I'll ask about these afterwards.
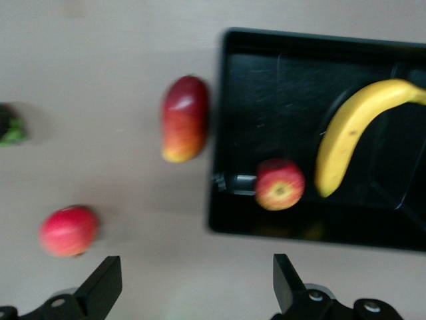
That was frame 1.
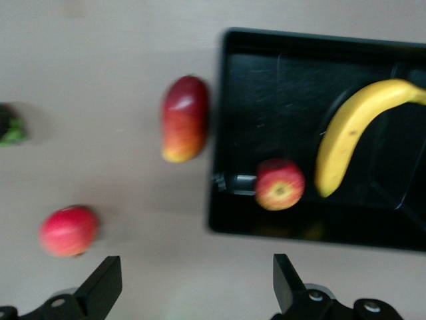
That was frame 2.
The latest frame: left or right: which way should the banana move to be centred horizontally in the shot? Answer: Left
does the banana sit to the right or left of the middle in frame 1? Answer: Right
